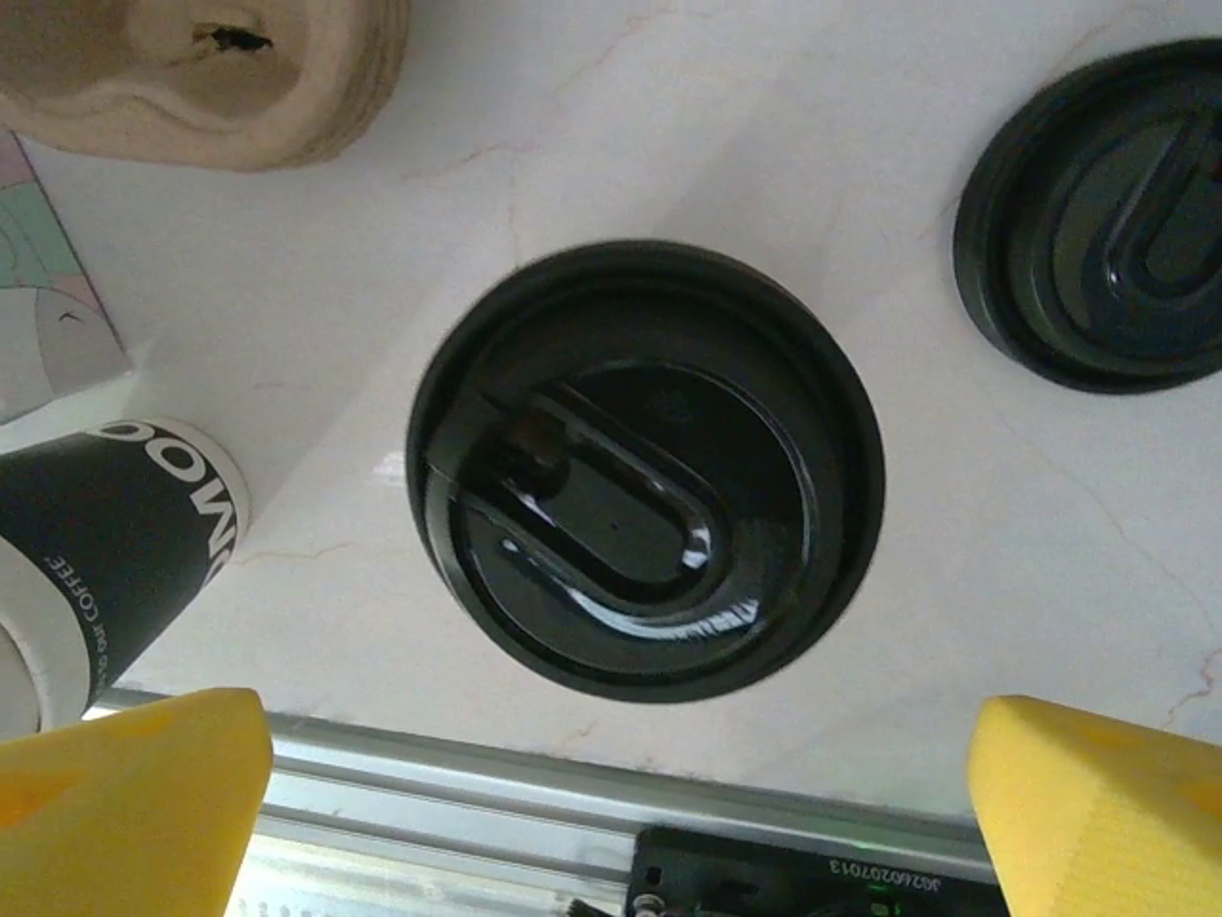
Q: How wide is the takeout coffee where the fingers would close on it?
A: 0.081 metres
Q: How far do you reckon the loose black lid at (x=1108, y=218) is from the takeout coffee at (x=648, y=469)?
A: 0.146 metres
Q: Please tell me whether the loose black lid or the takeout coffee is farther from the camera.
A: the loose black lid
